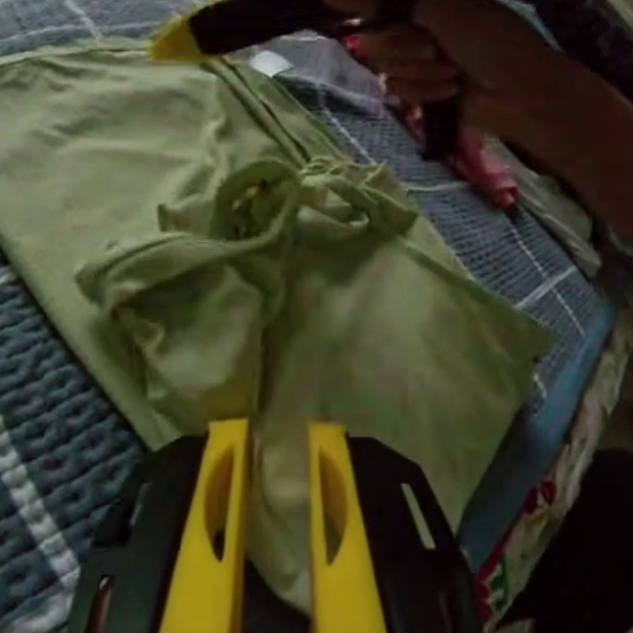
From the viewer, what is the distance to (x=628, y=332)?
2.187 ft

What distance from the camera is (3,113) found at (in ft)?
0.833

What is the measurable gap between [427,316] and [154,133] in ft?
0.847

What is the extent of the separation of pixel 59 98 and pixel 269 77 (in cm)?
20.5

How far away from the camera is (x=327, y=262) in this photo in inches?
11.00

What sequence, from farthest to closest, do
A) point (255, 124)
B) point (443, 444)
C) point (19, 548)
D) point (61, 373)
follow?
point (255, 124), point (443, 444), point (61, 373), point (19, 548)

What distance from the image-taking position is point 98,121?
0.929 feet

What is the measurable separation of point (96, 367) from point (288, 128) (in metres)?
0.286

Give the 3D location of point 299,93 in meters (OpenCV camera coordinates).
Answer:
(-0.015, -0.261, 0.438)

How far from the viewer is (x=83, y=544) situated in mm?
135

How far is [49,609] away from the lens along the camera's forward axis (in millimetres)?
110

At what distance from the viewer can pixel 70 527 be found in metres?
0.137

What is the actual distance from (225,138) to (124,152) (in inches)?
3.46

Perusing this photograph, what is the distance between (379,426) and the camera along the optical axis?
23.5 cm

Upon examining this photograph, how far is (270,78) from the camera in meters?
0.388

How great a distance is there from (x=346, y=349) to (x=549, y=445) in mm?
234

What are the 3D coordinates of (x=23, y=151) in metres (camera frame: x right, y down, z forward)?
(-0.207, -0.137, 0.239)

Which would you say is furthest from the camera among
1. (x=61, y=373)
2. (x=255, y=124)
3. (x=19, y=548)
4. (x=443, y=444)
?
(x=255, y=124)

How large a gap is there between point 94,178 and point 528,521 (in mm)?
432

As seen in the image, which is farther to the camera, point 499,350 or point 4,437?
point 499,350

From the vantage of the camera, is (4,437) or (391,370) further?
(391,370)

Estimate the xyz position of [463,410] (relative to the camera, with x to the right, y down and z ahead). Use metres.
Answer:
(0.101, 0.060, 0.258)

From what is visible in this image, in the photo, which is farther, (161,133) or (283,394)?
(161,133)
